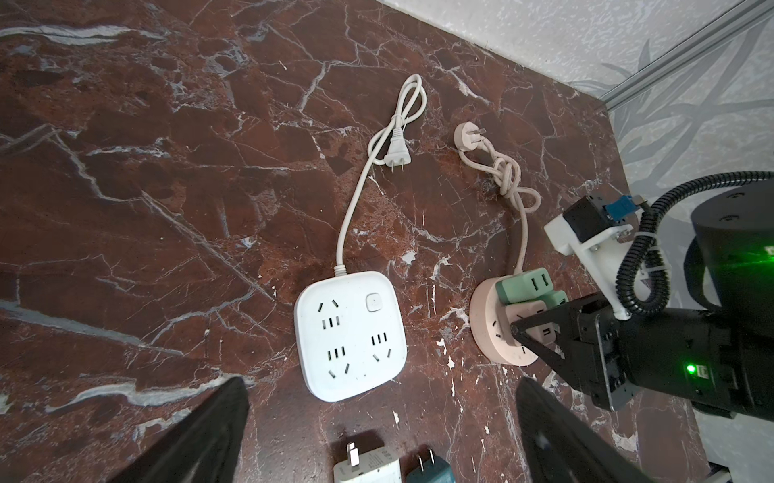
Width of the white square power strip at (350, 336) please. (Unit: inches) 3.9 inches
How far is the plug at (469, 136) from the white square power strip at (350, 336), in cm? 29.5 centimeters
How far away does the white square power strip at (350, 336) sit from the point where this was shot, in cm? 24.7 centimeters
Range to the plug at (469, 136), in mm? 379 millimeters
